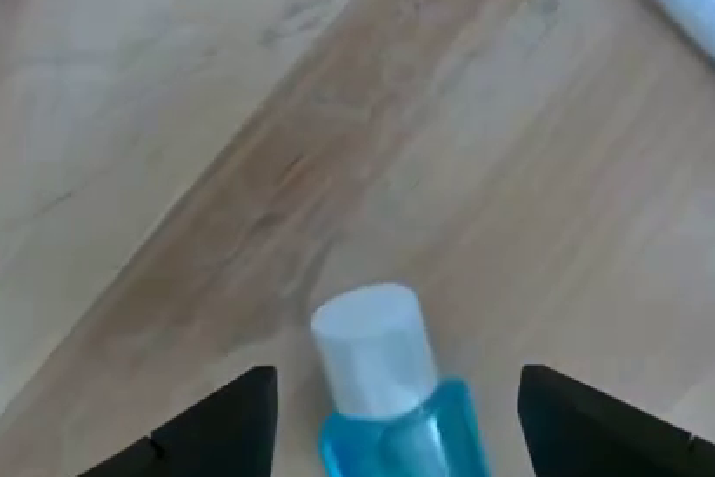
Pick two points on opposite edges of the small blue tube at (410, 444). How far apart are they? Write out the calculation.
Physical size ≈ 3.8 cm
Endpoints: (323, 466), (477, 429)
Apparent size = √((477 − 323)² + (466 − 429)²) = 158 px
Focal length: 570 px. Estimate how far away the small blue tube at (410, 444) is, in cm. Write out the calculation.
Depth = focal length × physical size / apparent size = 570 × 3.8 / 158 = 13.7 cm
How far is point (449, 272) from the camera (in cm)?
13.4
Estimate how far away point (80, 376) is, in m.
0.121
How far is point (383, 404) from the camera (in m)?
0.122
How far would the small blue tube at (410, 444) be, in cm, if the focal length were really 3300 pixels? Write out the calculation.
Depth = focal length × physical size / apparent size = 3300 × 3.8 / 158 = 79.4 cm
